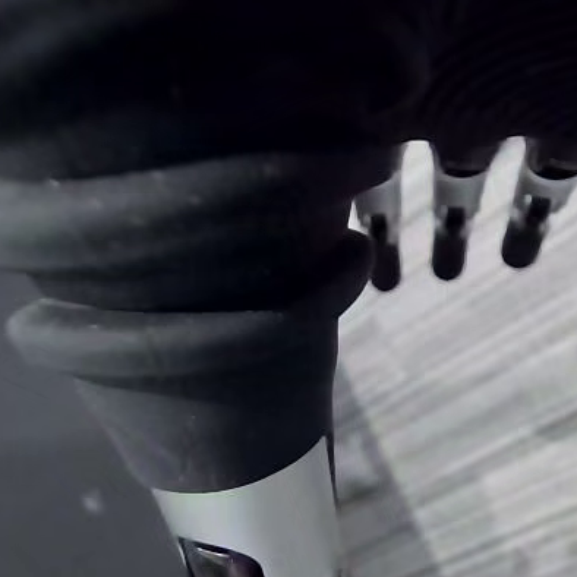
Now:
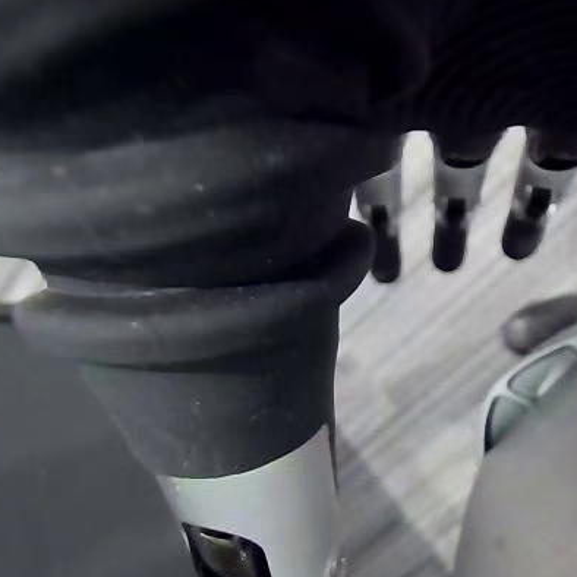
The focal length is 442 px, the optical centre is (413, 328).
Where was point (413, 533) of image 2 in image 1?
[400, 497]
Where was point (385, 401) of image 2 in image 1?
[398, 368]
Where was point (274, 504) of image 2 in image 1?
on the gripper
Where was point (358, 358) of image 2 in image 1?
[381, 323]
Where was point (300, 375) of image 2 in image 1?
on the gripper
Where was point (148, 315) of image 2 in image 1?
on the gripper
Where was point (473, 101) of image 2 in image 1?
on the gripper
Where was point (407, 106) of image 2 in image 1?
on the gripper
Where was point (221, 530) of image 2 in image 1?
on the gripper
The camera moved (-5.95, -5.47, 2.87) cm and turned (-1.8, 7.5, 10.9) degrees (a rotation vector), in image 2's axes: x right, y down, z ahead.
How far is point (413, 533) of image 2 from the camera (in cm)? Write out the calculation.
In image 1: (400, 497)
Lens distortion: small
Without the rotation = (400, 497) rotated by (1.8, -7.5, -10.9) degrees = (373, 487)
Shift in y = 487 − 533 = -46 px
Pixels from centre = 487 − 328 = 159 px
Depth = (focal length × move down − pixels from centre × move ahead) ÷ shift = (442 × (-5.47) − 159 × 2.87) ÷ (-46) = (-2417.74 − 456.33) ÷ (-46) = -2874.07 ÷ (-46) = 62.5 cm
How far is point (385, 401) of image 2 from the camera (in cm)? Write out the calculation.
In image 1: (398, 368)
Lens distortion: small
Without the rotation = (398, 368) rotated by (1.8, -7.5, -10.9) degrees = (347, 362)
Shift in y = 362 − 401 = -39 px
Pixels from centre = 362 − 328 = 34 px
Depth = (focal length × move down − pixels from centre × move ahead) ÷ shift = (442 × (-5.47) − 34 × 2.87) ÷ (-39) = (-2417.74 − 97.58) ÷ (-39) = -2515.32 ÷ (-39) = 64.5 cm
